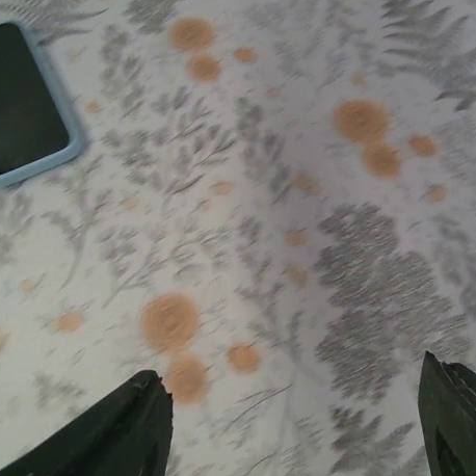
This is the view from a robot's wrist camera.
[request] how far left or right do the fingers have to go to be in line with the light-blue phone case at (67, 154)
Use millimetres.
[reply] I need to move sideways to line up with the light-blue phone case at (67, 154), and the move is 181 mm left.
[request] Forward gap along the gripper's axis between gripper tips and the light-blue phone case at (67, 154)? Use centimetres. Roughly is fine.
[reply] The fingertips would draw level with the light-blue phone case at (67, 154) after a forward move of 25 cm.
